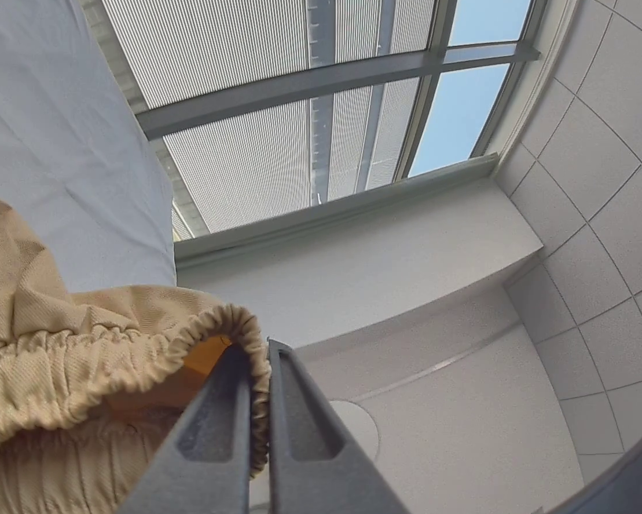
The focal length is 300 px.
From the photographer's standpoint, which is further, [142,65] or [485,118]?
[485,118]

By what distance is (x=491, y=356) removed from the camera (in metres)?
2.695

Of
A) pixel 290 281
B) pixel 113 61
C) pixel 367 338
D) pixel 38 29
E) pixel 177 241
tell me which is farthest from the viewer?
pixel 367 338

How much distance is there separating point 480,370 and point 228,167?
271.6 centimetres

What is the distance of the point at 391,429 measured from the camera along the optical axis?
241.4 cm

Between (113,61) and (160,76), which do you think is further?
(160,76)

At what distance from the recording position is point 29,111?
360mm

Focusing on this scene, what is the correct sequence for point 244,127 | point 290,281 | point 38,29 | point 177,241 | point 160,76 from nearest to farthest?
point 38,29 → point 160,76 → point 244,127 → point 177,241 → point 290,281

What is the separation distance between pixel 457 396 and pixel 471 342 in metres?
0.488

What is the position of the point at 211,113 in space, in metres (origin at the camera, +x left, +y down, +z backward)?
(0.493, -0.652, -1.205)

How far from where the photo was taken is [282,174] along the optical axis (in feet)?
5.918

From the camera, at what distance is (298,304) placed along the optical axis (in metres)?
2.064

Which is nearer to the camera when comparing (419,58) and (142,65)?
(142,65)

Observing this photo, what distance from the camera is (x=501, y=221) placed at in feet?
8.075

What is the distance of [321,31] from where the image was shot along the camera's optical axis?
1163 mm

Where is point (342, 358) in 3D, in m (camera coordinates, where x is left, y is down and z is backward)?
(-0.200, 0.852, -2.575)

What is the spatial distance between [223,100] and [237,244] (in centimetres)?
103.8

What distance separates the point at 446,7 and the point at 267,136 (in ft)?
3.927

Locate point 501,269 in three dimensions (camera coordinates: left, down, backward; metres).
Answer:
(-1.417, 0.146, -2.291)

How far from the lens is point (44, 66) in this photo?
0.401 metres

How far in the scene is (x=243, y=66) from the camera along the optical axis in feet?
3.862

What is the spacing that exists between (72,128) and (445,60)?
1.838 meters

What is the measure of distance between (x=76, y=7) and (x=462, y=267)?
2.663m
